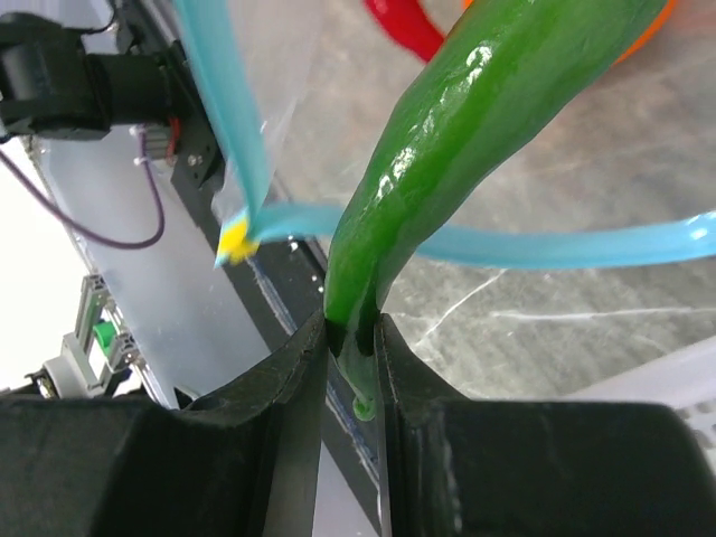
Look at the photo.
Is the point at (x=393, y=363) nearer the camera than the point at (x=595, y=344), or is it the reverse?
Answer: the point at (x=393, y=363)
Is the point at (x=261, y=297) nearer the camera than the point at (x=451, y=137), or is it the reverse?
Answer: the point at (x=451, y=137)
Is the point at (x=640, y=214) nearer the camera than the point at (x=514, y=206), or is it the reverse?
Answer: the point at (x=640, y=214)
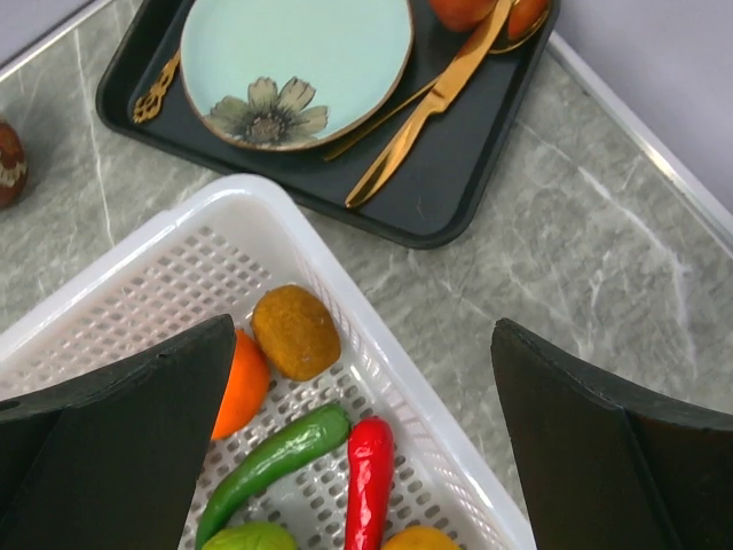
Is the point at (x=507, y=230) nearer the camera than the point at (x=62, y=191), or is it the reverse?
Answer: the point at (x=507, y=230)
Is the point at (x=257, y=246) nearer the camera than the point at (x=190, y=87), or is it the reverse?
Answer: the point at (x=257, y=246)
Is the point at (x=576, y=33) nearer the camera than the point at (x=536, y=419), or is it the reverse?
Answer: the point at (x=536, y=419)
